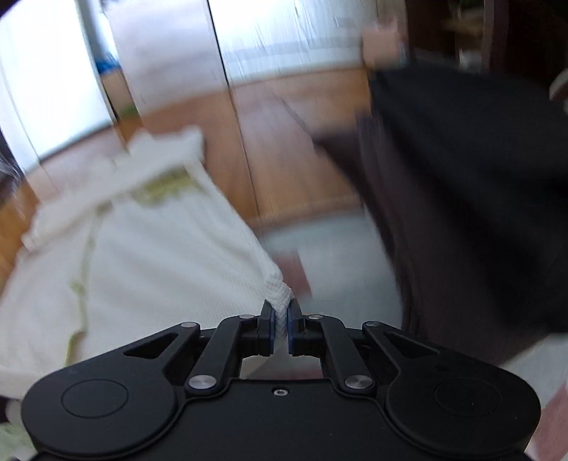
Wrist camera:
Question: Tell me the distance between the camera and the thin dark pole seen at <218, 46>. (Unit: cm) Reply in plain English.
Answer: I'd say 86.7 cm.

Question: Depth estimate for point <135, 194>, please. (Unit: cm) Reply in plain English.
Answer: Its depth is about 39.5 cm.

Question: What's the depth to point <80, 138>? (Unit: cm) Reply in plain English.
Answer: About 104.4 cm.

